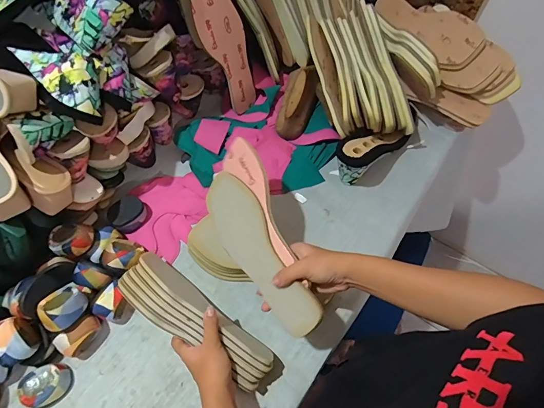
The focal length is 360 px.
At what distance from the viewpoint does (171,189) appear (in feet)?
2.183

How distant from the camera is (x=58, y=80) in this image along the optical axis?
470 millimetres

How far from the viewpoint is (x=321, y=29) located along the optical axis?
0.661 meters

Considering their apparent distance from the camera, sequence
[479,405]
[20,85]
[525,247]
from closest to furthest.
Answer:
1. [479,405]
2. [20,85]
3. [525,247]

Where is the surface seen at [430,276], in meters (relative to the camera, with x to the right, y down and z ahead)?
(0.180, 0.082, 0.404)

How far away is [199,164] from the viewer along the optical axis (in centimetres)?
66.4

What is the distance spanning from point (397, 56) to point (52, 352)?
2.385 feet

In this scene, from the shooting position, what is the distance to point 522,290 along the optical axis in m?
0.366

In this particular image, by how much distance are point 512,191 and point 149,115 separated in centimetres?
98.0

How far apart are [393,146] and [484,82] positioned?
0.189 meters

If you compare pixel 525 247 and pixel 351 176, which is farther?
pixel 525 247

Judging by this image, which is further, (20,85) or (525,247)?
(525,247)

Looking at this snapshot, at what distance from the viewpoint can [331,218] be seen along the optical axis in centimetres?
62.7

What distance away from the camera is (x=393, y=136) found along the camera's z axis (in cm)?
67.1

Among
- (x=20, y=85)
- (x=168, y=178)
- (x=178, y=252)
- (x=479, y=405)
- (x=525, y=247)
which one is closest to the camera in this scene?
(x=479, y=405)

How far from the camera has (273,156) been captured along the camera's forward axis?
26.47 inches

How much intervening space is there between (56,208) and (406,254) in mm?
1058

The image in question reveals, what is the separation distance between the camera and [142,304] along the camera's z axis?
19.04 inches

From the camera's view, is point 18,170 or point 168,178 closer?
point 18,170

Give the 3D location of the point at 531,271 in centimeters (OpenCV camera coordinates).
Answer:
(82.8, 21.7, 113.7)

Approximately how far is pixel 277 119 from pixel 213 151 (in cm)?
14.5

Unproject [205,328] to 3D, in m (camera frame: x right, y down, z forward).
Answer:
(-0.089, 0.166, 0.474)

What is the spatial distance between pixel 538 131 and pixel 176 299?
2.875 feet
